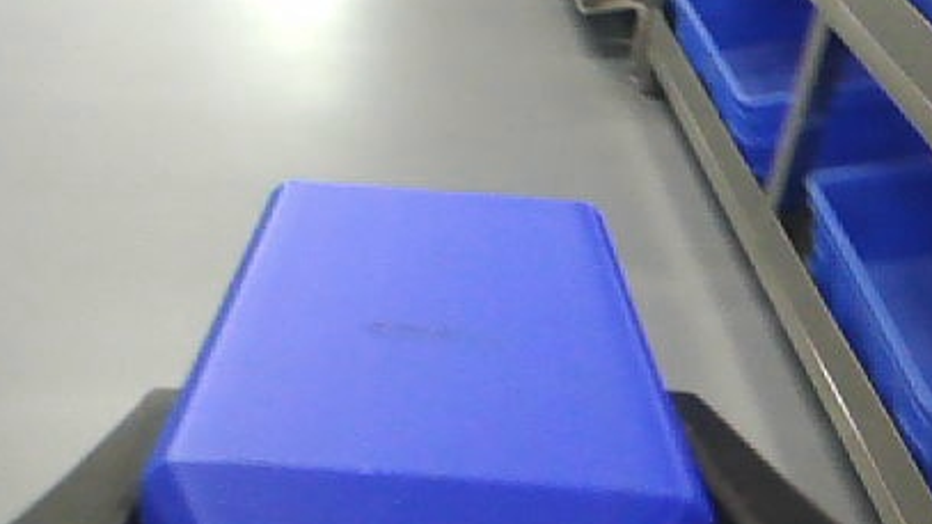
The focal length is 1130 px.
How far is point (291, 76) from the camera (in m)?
2.21
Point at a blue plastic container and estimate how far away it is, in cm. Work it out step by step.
Location: (424, 490)
Edge pixels: (145, 476), (701, 483)
Apparent size = √((701 - 145)² + (483 - 476)²) = 556 px
Actual size ≈ 4.5 cm
Distance = focal length · actual size / apparent size = 1130 · 4.5 / 556 = 9.1 cm
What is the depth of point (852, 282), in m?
1.35
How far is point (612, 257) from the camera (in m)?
0.14
